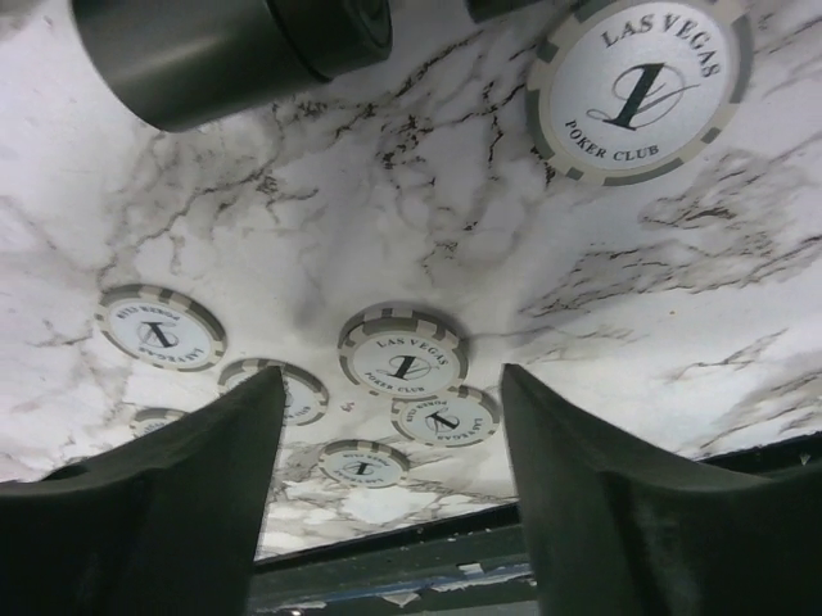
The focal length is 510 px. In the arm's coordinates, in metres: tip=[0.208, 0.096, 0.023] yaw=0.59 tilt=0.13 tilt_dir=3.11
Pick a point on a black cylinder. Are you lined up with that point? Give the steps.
Black cylinder: at (186, 63)
Going straight down, the gripper lands at: (397, 353)
Error right in the image: about -0.024 m
Error up in the image: about 0.094 m
Image right, in the arm's axes = (cos(yaw), sin(yaw)) = (cos(0.59), sin(0.59)) = (0.831, 0.556)
Image up, in the arm's axes = (-sin(yaw), cos(yaw)) = (-0.556, 0.831)
Move = error right * image right + error up * image up = -0.024 * (0.831, 0.556) + 0.094 * (-0.556, 0.831) = (-0.072, 0.065) m
Target = tip + move = (0.208, 0.096) + (-0.072, 0.065) = (0.136, 0.161) m
Length of the move = sqrt((-0.072)^2 + 0.065^2) = 0.097 m
Lined up (within 0.02 m)? 0.097 >= 0.02, so no
